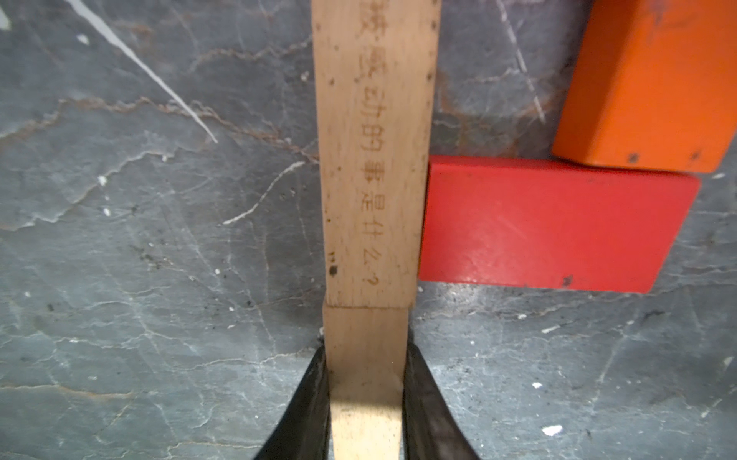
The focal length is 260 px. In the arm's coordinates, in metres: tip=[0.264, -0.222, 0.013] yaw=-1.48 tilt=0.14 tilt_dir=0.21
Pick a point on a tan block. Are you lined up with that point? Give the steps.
Tan block: at (365, 345)
Where the gripper would land: (367, 365)
Gap right in the picture ≈ 0.000 m
Gap up in the picture ≈ 0.021 m
Picture right, in the arm's axes = (cos(yaw), sin(yaw)) = (cos(-1.48), sin(-1.48)) = (0.091, -0.996)
Picture up, in the arm's axes = (-sin(yaw), cos(yaw)) = (0.996, 0.091)
Move = gap right × picture right + gap up × picture up = 0.000 × (0.091, -0.996) + 0.021 × (0.996, 0.091) = (0.021, 0.002) m
New position = tip + move = (0.264, -0.222) + (0.021, 0.002) = (0.285, -0.220) m
Length of the move = √(0.021² + 0.002²) = 0.021 m
Lined up (within 0.02 m)? 0.021 ≥ 0.02, so no
